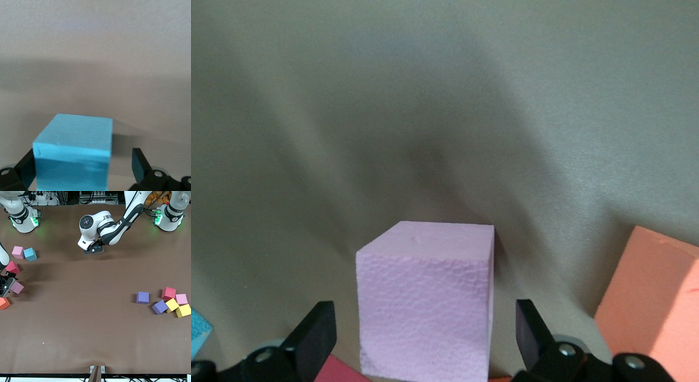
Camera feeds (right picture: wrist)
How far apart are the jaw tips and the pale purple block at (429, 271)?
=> 5.1 centimetres from the fingertips.
